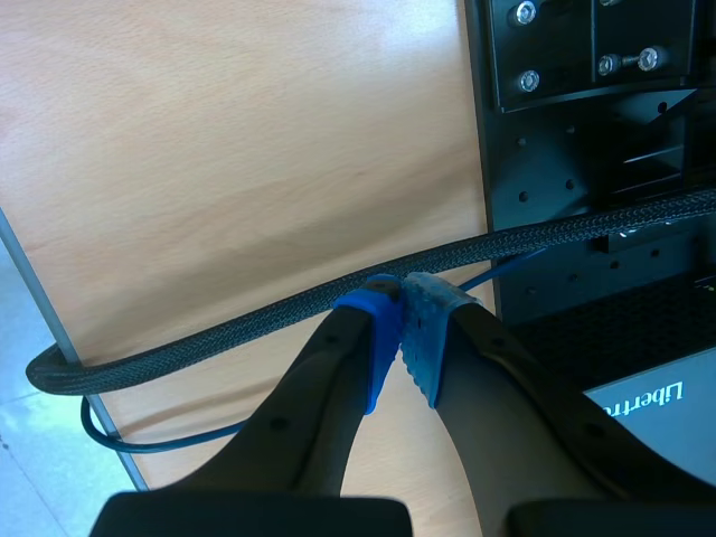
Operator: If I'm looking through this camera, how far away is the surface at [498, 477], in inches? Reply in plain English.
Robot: In camera coordinates, the surface at [498, 477] has a depth of 3.3 in.
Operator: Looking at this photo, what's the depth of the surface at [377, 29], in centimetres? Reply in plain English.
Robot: Looking through the camera, the surface at [377, 29] is about 20.9 cm away.
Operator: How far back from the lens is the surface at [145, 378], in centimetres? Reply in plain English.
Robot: From the lens, the surface at [145, 378] is about 22.0 cm away.
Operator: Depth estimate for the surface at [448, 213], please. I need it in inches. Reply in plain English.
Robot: From the viewpoint of this photo, the surface at [448, 213] is 9.8 in away.
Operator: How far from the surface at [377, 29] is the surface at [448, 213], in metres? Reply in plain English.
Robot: A string stretched from the surface at [448, 213] to the surface at [377, 29] would measure 0.100 m.
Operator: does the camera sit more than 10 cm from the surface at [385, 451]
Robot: Yes
